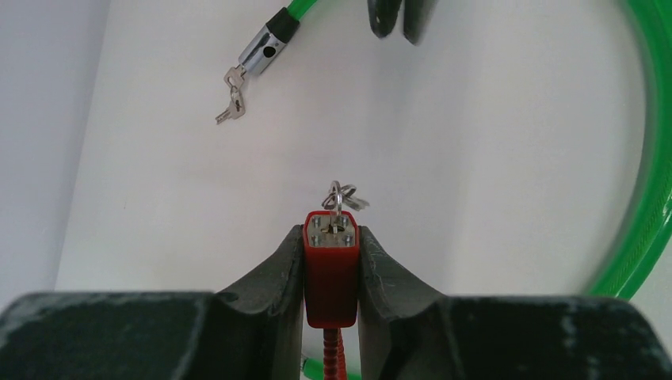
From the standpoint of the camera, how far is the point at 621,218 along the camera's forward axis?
148mm

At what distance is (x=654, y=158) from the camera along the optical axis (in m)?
0.14

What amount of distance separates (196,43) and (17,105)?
30.0cm

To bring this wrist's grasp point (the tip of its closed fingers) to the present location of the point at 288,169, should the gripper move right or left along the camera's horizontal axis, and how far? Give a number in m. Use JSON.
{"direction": "left", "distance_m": 0.037}

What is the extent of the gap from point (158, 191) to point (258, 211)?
0.536 feet

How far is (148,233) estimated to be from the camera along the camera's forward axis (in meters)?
0.37

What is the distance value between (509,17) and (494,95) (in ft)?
0.14

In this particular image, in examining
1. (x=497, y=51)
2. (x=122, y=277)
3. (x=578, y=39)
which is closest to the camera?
(x=578, y=39)

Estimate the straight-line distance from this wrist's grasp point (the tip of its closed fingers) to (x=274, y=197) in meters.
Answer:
0.13

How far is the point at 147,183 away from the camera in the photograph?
388 mm

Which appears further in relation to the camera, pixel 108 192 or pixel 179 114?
pixel 108 192

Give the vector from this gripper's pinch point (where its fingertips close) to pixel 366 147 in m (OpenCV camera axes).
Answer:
(0.021, -0.046, 0.078)

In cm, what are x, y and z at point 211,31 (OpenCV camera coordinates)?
(-13.0, -16.5, 34.9)

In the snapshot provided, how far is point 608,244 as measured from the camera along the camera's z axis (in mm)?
150

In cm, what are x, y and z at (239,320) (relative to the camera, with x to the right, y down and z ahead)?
(-1.3, 1.7, 4.4)

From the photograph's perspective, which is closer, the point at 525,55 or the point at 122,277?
the point at 525,55

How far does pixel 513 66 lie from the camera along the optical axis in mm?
181

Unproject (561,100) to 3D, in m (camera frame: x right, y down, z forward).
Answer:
(0.110, -0.044, 0.166)

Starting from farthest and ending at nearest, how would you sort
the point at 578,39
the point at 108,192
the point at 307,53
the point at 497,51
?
the point at 108,192, the point at 307,53, the point at 497,51, the point at 578,39

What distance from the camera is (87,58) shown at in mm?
512

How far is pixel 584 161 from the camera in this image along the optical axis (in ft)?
0.52

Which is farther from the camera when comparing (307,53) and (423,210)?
(307,53)

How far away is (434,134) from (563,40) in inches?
3.03

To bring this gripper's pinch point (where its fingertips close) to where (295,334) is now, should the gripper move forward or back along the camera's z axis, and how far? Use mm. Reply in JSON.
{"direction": "back", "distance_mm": 52}

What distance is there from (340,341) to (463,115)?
0.14 m

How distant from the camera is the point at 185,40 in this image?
0.38 metres

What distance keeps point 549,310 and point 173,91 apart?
419 mm
